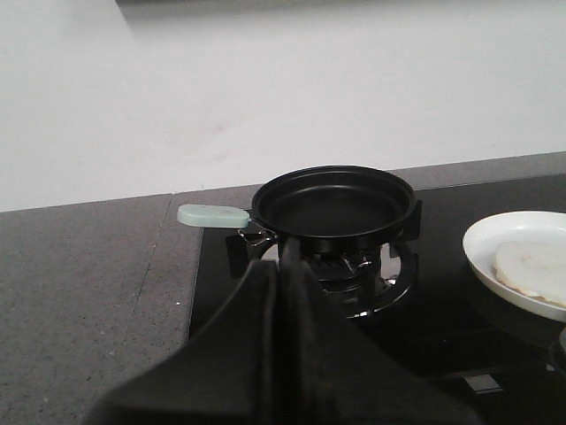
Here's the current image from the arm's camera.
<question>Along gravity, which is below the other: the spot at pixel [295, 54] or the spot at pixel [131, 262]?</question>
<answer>The spot at pixel [131, 262]</answer>
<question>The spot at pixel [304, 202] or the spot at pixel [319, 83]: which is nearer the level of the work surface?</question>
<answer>The spot at pixel [304, 202]</answer>
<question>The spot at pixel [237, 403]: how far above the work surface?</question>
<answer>23.2 centimeters</answer>
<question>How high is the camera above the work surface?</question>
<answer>27.9 centimeters</answer>
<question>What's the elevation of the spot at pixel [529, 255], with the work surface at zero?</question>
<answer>3.4 centimeters</answer>
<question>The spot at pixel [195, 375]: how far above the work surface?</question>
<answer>23.1 centimeters</answer>
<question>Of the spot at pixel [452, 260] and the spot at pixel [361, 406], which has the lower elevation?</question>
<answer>The spot at pixel [452, 260]</answer>
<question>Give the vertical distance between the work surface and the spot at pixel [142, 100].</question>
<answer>15.4 centimeters</answer>
